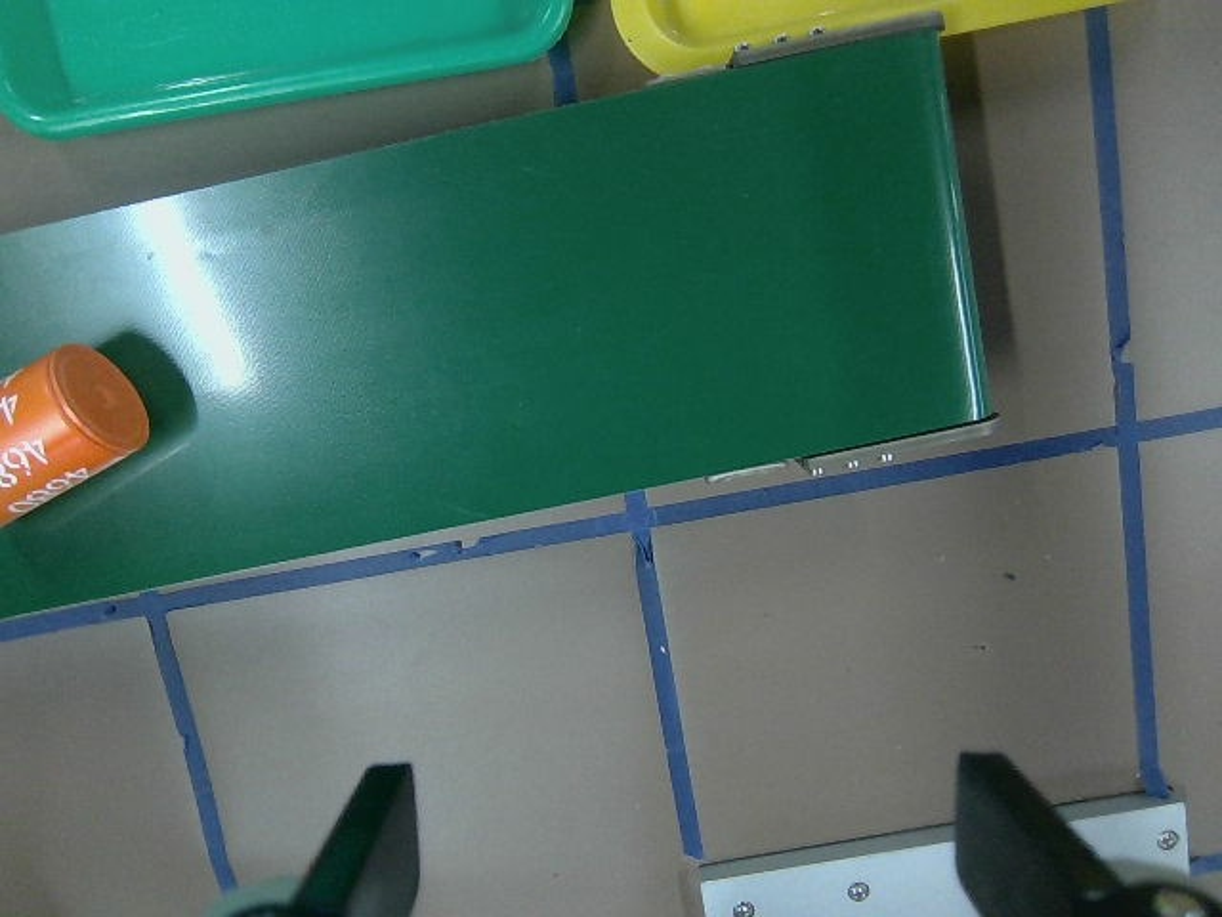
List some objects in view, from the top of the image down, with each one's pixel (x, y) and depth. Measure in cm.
1. green plastic tray: [69, 67]; 39.1 cm
2. orange bottle: [67, 417]; 32.3 cm

